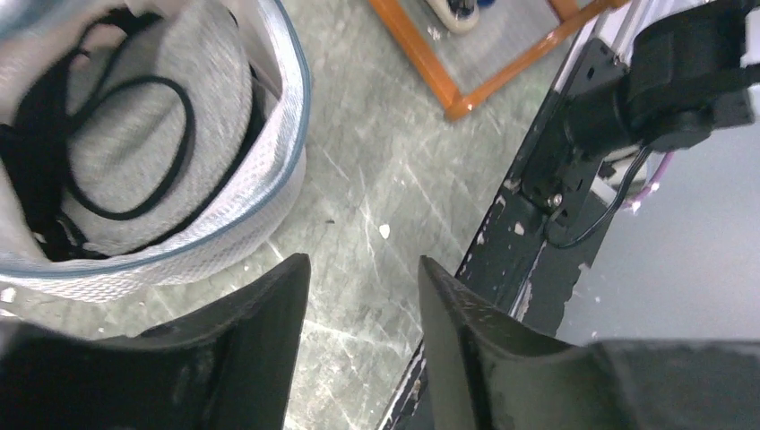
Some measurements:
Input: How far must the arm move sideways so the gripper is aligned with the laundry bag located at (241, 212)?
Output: 0.046 meters to the left.
